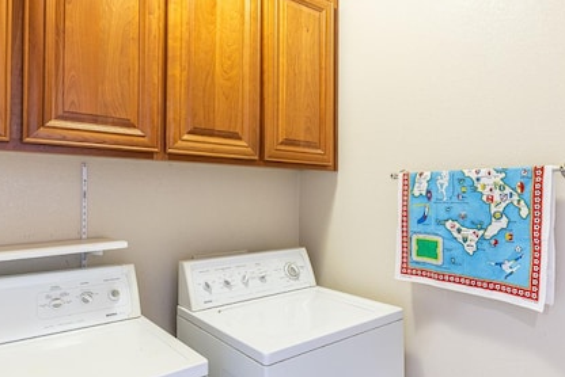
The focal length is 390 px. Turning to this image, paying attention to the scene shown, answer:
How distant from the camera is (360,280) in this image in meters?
1.73

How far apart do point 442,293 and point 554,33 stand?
0.93m

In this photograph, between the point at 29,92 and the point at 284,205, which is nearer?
the point at 29,92

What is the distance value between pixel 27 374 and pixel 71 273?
1.28 ft

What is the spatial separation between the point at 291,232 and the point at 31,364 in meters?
1.27

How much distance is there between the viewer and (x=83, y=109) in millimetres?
1144

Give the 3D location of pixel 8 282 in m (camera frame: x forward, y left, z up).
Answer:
(1.21, 0.84, -0.29)

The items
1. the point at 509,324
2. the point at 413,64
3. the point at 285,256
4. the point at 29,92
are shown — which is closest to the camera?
the point at 29,92

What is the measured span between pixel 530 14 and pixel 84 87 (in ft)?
4.52

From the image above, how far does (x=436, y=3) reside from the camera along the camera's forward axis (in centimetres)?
144

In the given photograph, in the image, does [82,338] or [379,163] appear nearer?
[82,338]

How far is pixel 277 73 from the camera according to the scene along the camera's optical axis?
1.57 meters

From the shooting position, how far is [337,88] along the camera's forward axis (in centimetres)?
182

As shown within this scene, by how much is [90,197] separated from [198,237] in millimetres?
475

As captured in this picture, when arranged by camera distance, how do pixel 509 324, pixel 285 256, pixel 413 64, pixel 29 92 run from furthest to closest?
pixel 285 256 > pixel 413 64 > pixel 509 324 > pixel 29 92

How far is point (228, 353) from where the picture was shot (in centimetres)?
120

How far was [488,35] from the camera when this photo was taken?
1.31 m

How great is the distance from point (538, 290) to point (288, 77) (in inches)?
45.4

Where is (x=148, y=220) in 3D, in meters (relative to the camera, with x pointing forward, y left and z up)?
(1.59, 0.55, -0.13)

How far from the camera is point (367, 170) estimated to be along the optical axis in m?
1.70

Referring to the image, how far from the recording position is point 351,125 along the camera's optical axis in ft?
5.81

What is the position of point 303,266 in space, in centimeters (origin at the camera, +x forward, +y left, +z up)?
(184, -10, -37)
